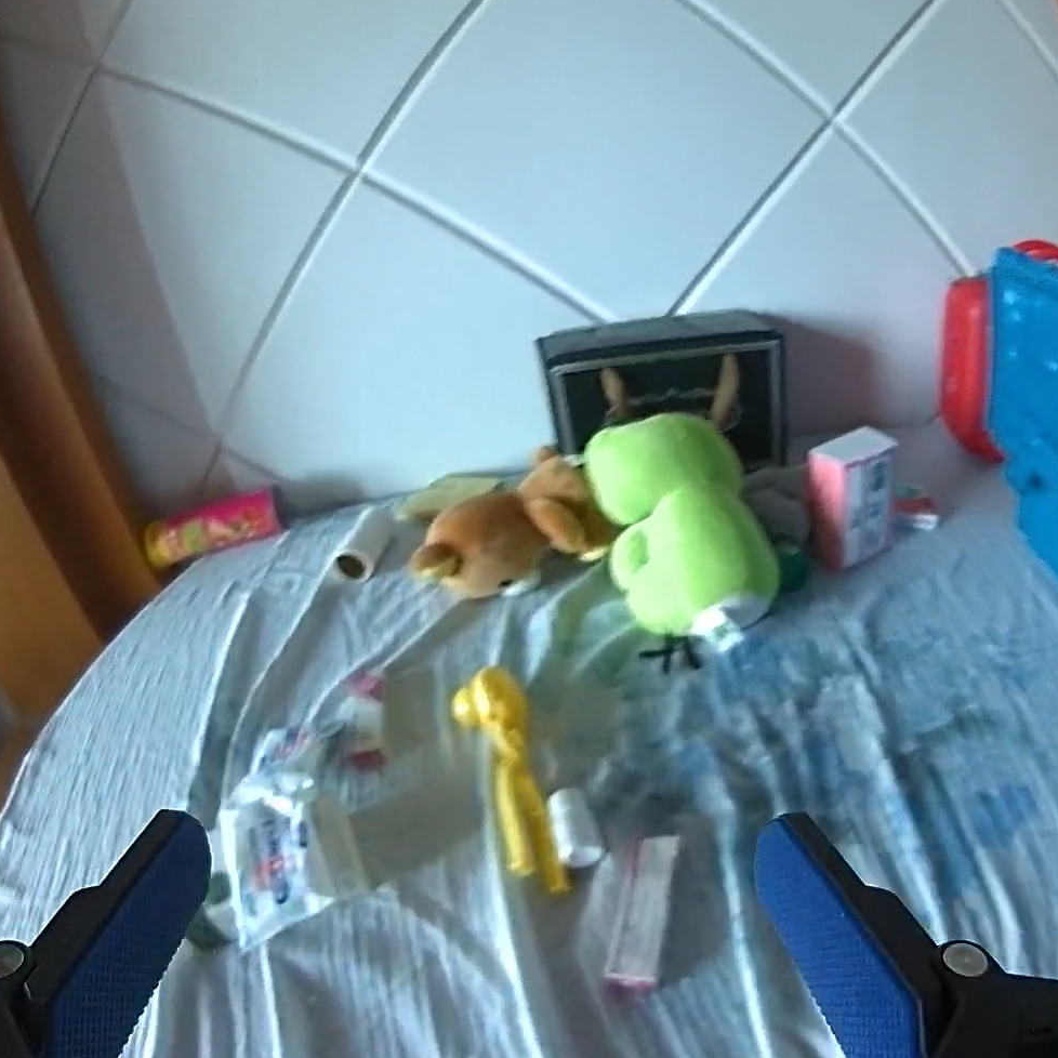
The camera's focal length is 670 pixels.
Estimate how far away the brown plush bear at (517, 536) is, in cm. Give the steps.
Physical size ~ 15.9 cm
Edge pixels: (443, 584), (589, 491)
Size in the image = sqrt((589 - 443)**2 + (584 - 491)**2) = 173 px
Depth = focal length * physical size / size in the image = 670 * 15.9 / 173 = 61.6 cm
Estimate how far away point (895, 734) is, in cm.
42.4
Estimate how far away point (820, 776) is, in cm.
41.5
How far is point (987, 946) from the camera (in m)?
0.280
